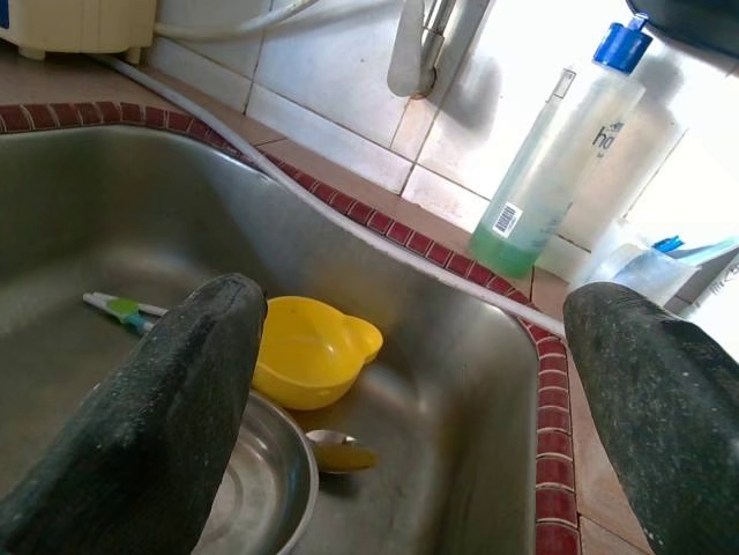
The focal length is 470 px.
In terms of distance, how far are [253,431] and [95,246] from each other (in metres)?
0.236

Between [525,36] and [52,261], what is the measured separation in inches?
17.89

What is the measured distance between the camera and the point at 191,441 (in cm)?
6.5

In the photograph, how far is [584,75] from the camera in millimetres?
336

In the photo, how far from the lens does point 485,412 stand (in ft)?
1.164

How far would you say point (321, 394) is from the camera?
0.371m

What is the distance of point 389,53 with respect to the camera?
429mm

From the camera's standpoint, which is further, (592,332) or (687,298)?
(687,298)

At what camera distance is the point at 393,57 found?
35.7 cm

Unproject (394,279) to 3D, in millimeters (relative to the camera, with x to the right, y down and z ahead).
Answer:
(22, 7, 400)

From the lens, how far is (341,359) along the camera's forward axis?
0.420 meters

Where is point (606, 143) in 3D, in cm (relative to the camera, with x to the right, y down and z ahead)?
(18.2, -9.7, 34.8)

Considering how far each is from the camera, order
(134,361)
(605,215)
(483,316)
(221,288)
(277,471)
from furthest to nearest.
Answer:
(605,215) > (483,316) > (277,471) > (221,288) > (134,361)

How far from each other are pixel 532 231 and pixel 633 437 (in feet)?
1.079

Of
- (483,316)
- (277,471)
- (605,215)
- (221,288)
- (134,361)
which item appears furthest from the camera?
(605,215)

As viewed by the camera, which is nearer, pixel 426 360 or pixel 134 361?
pixel 134 361

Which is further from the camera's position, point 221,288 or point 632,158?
point 632,158

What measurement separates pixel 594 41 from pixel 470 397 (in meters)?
0.314

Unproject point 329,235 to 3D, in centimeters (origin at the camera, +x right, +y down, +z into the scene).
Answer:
(-3.5, -3.1, 40.7)

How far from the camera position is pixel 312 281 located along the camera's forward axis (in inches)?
17.19

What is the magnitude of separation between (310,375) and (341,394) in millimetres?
32

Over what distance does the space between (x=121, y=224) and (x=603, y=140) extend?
0.426 meters

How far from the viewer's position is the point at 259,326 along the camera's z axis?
3.74 inches
